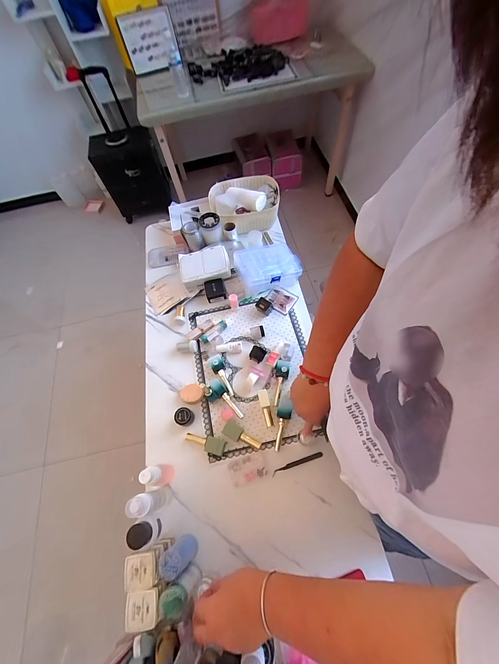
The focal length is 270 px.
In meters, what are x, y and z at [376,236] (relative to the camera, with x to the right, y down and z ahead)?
(0.171, -0.128, 0.362)

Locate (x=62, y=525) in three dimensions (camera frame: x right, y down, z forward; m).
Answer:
(-0.842, 0.870, 1.212)

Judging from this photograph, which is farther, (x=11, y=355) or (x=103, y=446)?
(x=11, y=355)

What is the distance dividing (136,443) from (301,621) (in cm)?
122.8

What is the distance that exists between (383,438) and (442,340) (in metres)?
0.16

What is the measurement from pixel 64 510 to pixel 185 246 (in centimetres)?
132.2

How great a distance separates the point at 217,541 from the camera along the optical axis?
0.53 m

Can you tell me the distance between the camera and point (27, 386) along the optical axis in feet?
5.25

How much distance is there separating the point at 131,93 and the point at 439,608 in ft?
8.06

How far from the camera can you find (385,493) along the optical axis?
0.33 meters

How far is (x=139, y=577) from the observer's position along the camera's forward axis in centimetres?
42.2

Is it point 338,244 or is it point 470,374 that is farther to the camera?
point 338,244

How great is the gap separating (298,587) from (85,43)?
2.55m

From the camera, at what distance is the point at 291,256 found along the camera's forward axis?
2.498ft

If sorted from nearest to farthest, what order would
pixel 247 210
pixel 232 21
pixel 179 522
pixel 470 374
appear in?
pixel 470 374 → pixel 179 522 → pixel 247 210 → pixel 232 21

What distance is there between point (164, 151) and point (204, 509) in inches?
77.37

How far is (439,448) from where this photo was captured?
0.20m

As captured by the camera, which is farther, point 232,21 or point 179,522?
point 232,21

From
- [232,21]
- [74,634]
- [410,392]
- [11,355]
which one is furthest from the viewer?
[11,355]

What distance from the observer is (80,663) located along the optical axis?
1.13 meters

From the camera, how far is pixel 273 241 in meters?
0.85

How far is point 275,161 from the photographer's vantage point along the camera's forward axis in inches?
72.04

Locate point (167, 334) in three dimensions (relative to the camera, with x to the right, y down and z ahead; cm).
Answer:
(-22.2, 0.8, 73.2)
